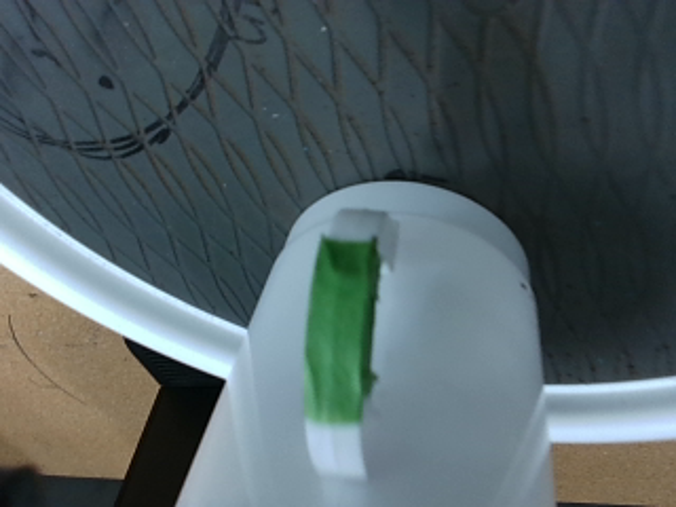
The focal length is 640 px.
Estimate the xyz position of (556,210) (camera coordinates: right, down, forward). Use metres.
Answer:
(0.047, -0.009, 0.146)

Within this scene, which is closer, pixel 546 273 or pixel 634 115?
pixel 634 115

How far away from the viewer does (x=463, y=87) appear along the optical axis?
5.07 inches

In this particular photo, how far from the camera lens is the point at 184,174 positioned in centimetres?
15.9

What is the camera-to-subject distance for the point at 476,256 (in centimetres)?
13.6

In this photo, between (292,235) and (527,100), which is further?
(292,235)

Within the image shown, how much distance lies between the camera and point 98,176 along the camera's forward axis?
0.164 m

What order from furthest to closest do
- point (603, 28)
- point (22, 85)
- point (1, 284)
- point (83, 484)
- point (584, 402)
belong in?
point (83, 484) > point (1, 284) > point (584, 402) > point (22, 85) > point (603, 28)

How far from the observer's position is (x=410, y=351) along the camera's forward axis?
11.4 cm

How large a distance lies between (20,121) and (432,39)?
0.328ft

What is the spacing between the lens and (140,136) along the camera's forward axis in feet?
0.502

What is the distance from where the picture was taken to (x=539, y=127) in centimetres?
13.2

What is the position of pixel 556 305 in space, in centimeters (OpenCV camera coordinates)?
(5.4, 1.4, 16.8)

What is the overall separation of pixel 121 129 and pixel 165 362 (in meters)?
0.404

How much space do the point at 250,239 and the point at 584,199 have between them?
3.30 inches

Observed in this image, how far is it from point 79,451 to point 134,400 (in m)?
0.195

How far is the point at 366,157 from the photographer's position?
0.478 feet

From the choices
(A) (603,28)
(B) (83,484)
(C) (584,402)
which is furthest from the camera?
(B) (83,484)

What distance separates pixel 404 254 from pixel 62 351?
1.856 ft

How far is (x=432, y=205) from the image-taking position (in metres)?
0.143

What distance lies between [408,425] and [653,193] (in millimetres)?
77

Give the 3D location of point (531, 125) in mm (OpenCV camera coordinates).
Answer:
(37, -26, 132)

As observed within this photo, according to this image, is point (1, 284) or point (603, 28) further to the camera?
point (1, 284)
